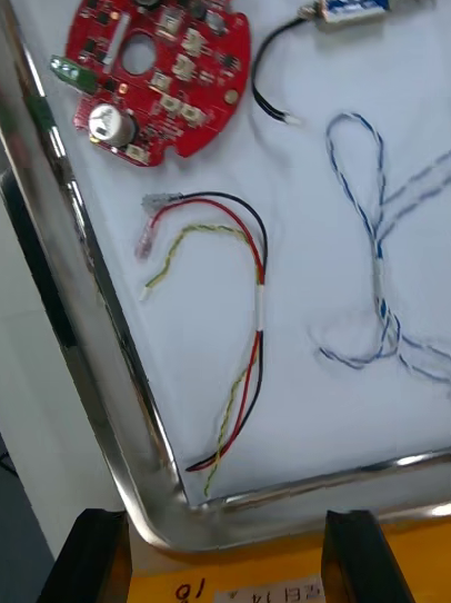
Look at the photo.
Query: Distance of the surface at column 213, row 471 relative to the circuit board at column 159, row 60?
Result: 21.7 centimetres
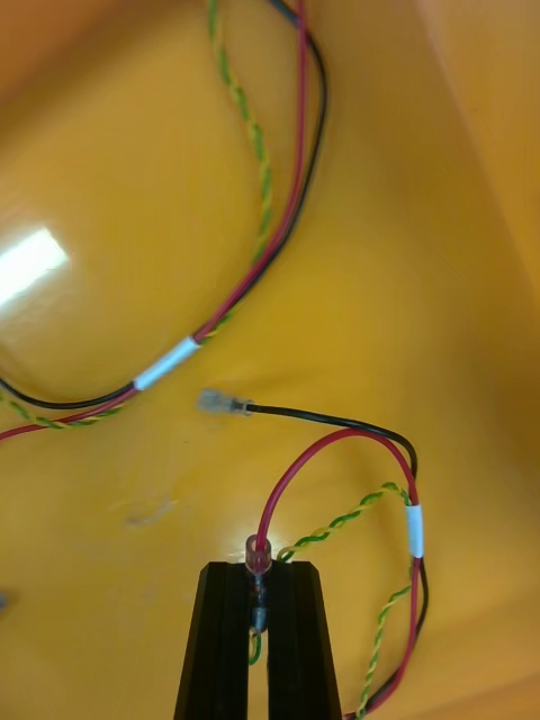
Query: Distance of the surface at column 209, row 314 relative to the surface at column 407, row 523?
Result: 9.8 centimetres
